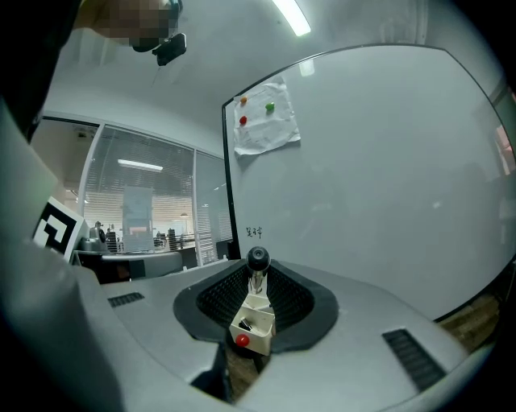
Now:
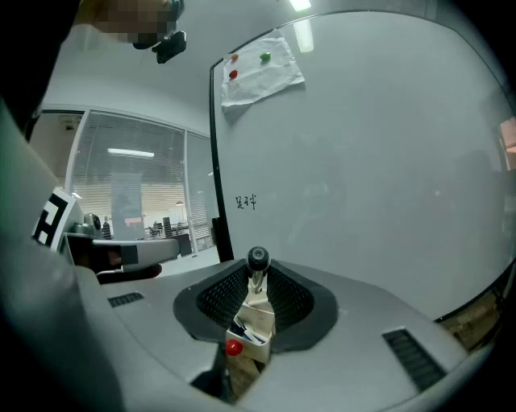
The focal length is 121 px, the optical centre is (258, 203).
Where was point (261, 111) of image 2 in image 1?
[267, 163]
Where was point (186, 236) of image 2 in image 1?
[192, 249]
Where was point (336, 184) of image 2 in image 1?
[317, 225]
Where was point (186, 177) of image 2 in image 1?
[194, 192]
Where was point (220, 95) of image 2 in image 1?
[233, 139]
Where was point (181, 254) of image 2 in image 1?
[187, 267]
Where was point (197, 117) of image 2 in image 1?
[206, 137]
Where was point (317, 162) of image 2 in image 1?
[305, 209]
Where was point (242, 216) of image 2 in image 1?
[251, 242]
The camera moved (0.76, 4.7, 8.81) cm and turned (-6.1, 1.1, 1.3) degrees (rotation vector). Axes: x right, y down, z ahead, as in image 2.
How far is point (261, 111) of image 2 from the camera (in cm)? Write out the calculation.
In image 1: (267, 163)
Lens distortion: too large to triangulate
Estimated depth ≈ 21.2 cm
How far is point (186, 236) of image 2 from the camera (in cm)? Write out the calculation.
In image 1: (192, 249)
Lens distortion: too large to triangulate
Estimated depth ≈ 125.6 cm
